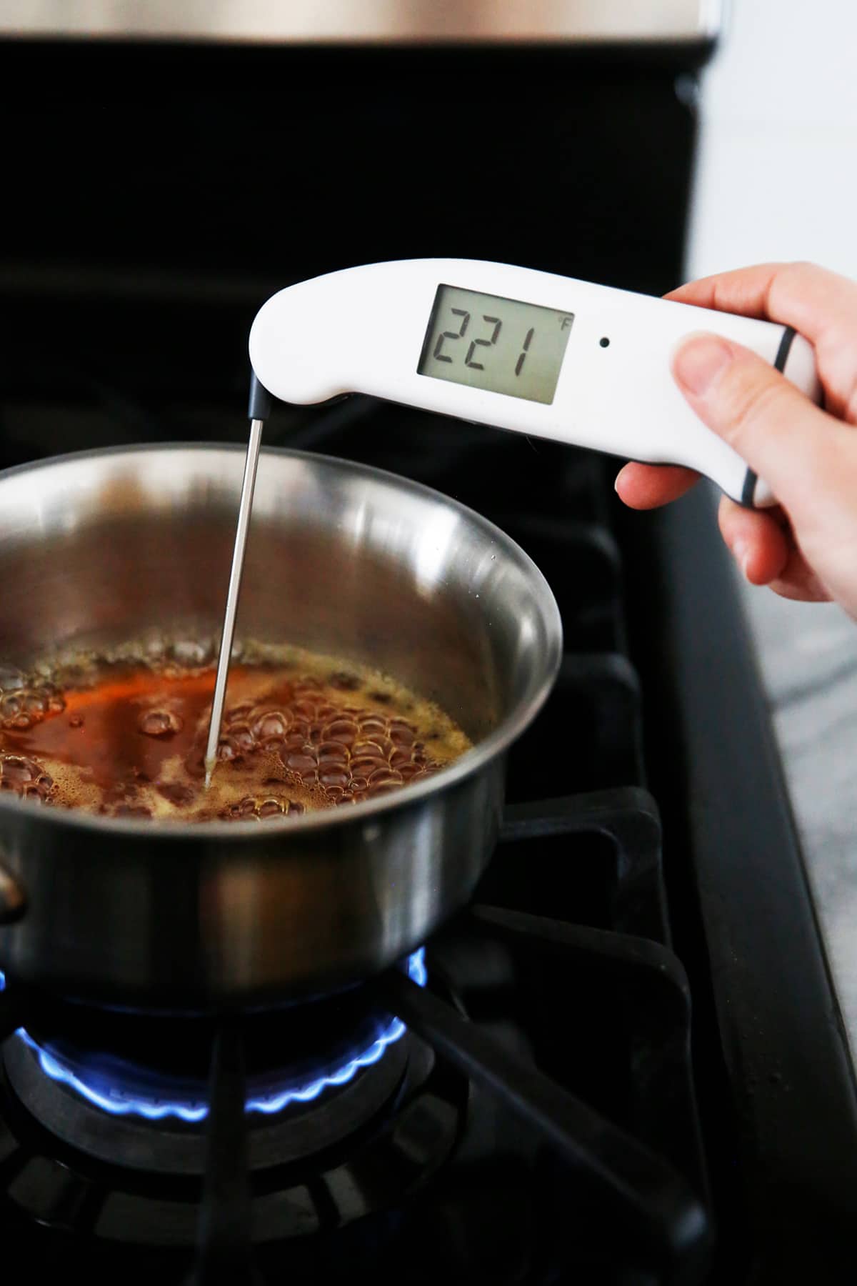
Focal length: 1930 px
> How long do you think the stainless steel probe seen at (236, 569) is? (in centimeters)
11.3cm.
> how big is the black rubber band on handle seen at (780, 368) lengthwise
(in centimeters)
4.6cm.
